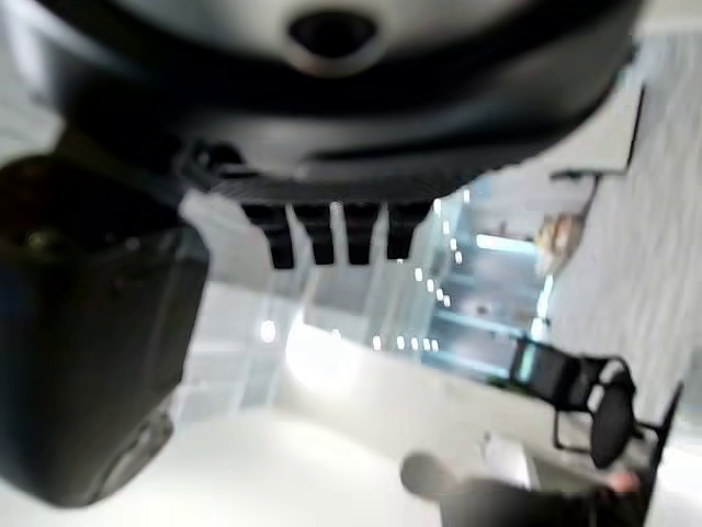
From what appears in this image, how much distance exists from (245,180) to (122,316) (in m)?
0.035

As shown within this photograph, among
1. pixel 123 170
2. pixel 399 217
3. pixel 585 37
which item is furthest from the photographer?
pixel 399 217

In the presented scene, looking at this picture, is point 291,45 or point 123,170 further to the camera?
point 123,170

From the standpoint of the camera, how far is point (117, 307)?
62mm

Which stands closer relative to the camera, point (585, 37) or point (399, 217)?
point (585, 37)

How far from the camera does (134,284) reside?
63 millimetres

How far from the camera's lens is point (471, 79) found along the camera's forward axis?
0.138 feet

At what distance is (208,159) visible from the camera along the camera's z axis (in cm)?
5.7

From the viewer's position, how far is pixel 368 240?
0.545 feet

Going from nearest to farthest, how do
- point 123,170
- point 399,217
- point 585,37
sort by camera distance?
1. point 585,37
2. point 123,170
3. point 399,217

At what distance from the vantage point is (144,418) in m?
0.079

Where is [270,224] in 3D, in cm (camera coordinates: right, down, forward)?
(-3.3, -2.2, 14.1)

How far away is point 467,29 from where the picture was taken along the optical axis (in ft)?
0.125

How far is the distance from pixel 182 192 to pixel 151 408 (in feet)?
0.174

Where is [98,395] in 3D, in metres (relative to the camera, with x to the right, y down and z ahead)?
(-0.049, 0.024, 0.065)

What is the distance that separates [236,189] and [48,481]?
0.074 metres

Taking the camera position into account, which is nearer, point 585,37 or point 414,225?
point 585,37

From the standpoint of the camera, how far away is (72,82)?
44mm

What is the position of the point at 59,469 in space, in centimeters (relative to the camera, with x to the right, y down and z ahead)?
(-6.1, 4.1, 6.8)

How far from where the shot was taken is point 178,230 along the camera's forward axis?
67 mm

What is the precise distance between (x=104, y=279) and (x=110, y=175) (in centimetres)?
2.0

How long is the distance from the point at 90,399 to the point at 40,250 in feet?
0.102

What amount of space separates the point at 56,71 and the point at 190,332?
0.184 feet
